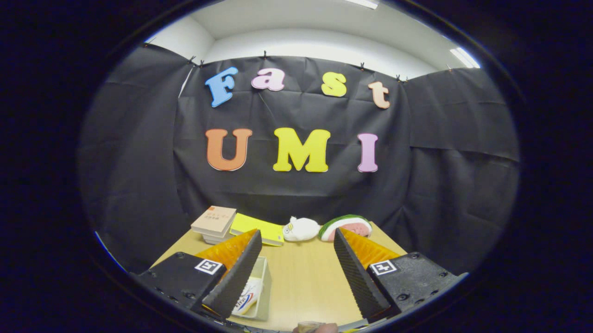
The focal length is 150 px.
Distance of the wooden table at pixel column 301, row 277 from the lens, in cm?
It's 40.4 centimeters away.
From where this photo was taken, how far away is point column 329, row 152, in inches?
37.9 inches, roughly.
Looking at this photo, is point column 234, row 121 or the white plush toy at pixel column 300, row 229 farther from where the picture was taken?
Point column 234, row 121 is further.
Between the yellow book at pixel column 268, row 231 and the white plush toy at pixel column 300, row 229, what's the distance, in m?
~0.155 meters
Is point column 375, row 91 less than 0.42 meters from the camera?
Nope
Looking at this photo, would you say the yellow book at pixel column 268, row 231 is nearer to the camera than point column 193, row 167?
Yep
